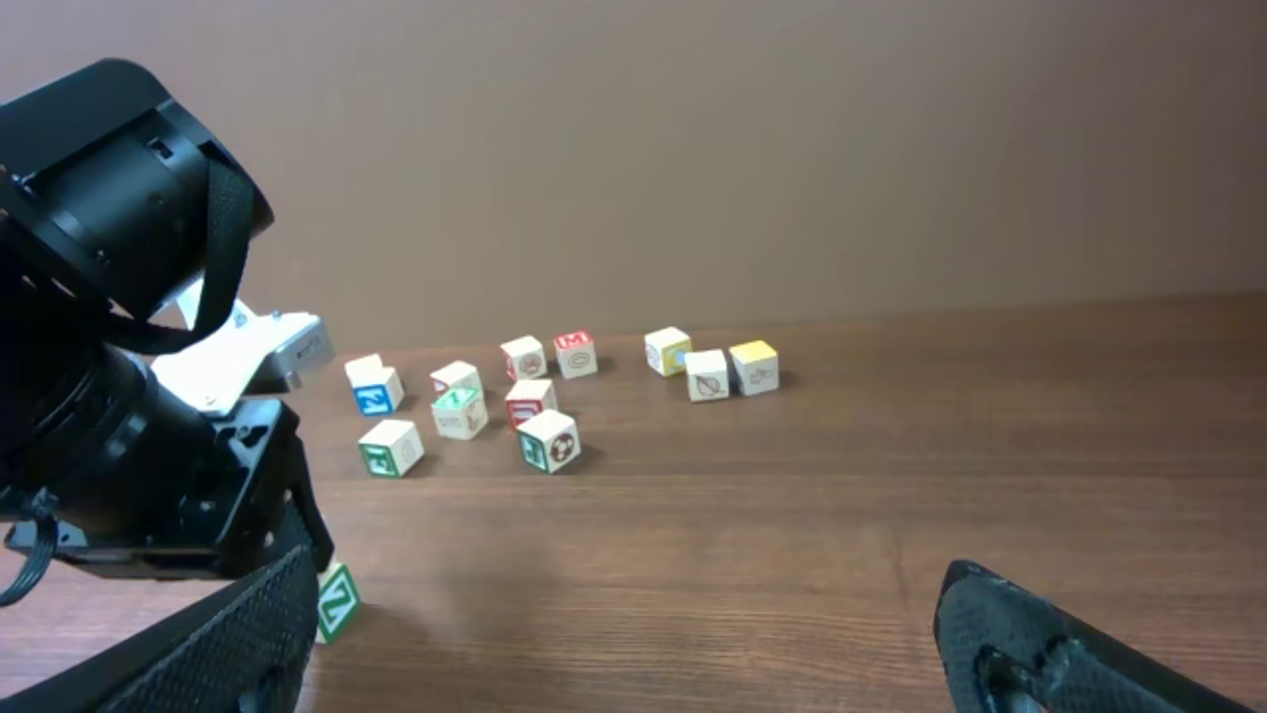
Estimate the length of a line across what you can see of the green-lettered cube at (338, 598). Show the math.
True size ~ 3.8 cm
Opposite edges: (337, 635), (340, 564)
Size in pixels = sqrt((340 - 337)**2 + (635 - 564)**2) = 71 px
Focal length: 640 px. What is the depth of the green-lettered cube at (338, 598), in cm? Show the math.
Depth = focal length * true size / size in pixels = 640 * 3.8 / 71 = 34.3 cm
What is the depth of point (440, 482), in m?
0.45
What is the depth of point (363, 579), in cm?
37.4
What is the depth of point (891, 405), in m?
0.47
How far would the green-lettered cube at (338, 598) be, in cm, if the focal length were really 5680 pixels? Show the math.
Depth = focal length * true size / size in pixels = 5680 * 3.8 / 71 = 304.0 cm
